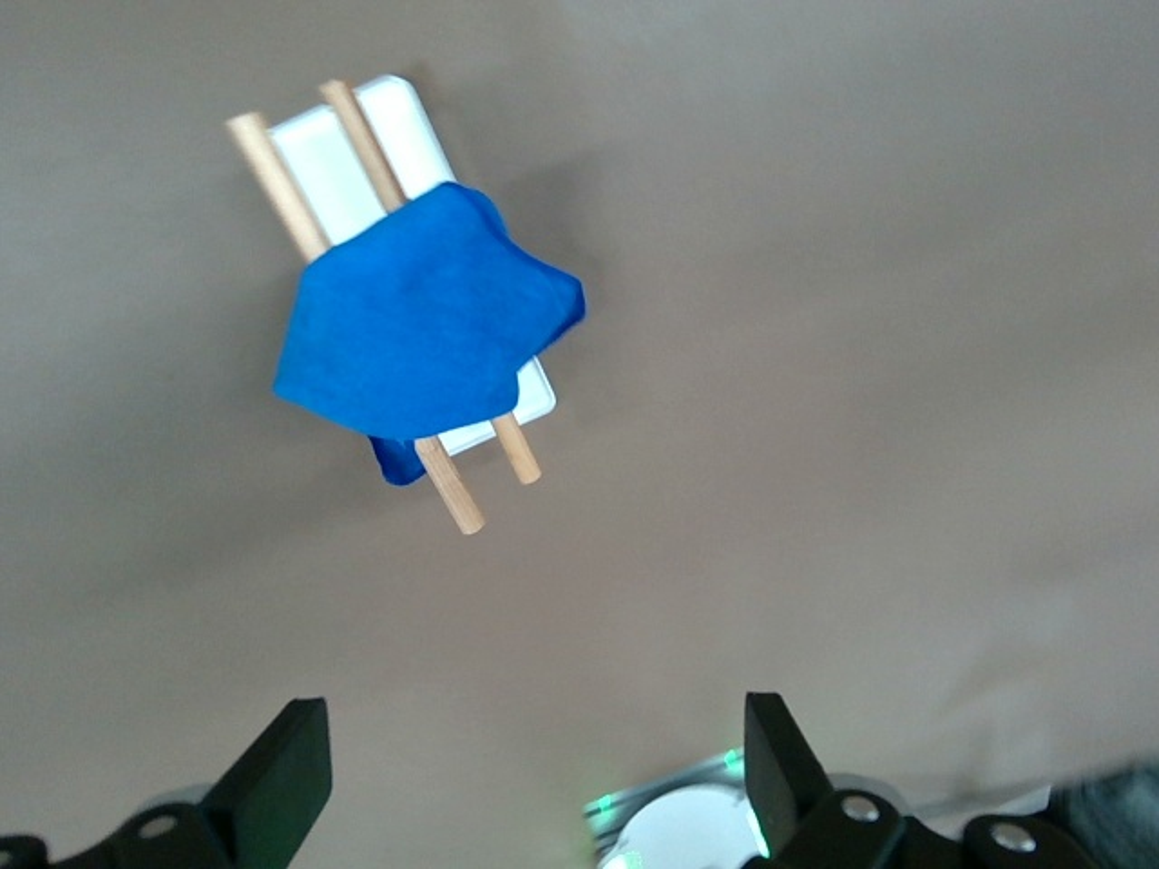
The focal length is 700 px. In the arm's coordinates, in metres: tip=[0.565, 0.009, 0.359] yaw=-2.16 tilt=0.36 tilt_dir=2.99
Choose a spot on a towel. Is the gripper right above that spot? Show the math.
Towel: at (426, 317)
Spot straight below the gripper: (494, 382)
Error right in the image ≈ -0.032 m
Error up in the image ≈ 0.040 m
Image right, in the arm's axes = (cos(yaw), sin(yaw)) = (cos(-2.16), sin(-2.16)) = (-0.556, -0.831)
Image up, in the arm's axes = (-sin(yaw), cos(yaw)) = (0.831, -0.556)
Move = error right × image right + error up × image up = -0.032 × (-0.556, -0.831) + 0.040 × (0.831, -0.556) = (0.051, 0.004) m
New position = tip + move = (0.565, 0.009) + (0.051, 0.004) = (0.616, 0.013) m
Distance to move = √(0.051² + 0.004²) = 0.051 m
Lined up (within 0.02 m)? 0.051 ≥ 0.02, so no
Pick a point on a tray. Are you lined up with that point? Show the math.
Tray: at (406, 136)
Spot straight below the gripper: (494, 382)
Error right in the image ≈ -0.041 m
Error up in the image ≈ 0.125 m
Image right, in the arm's axes = (cos(yaw), sin(yaw)) = (cos(-2.16), sin(-2.16)) = (-0.556, -0.831)
Image up, in the arm's axes = (-sin(yaw), cos(yaw)) = (0.831, -0.556)
Move = error right × image right + error up × image up = -0.041 × (-0.556, -0.831) + 0.125 × (0.831, -0.556) = (0.127, -0.035) m
New position = tip + move = (0.565, 0.009) + (0.127, -0.035) = (0.692, -0.026) m
Distance to move = √(0.127² + (-0.035)²) = 0.132 m
Lined up (within 0.02 m)? 0.132 ≥ 0.02, so no
